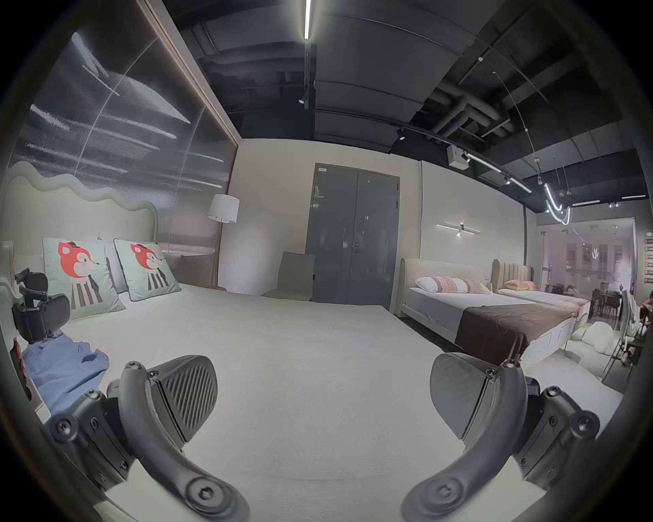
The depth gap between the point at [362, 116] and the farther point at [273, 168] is 0.71 m.
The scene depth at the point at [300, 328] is 0.82 m.
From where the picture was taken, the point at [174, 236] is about 1.63 m away.
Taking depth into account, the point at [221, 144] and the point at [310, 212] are 1.75 m apart.
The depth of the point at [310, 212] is 2.88 m.
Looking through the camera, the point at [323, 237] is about 2.92 m away.
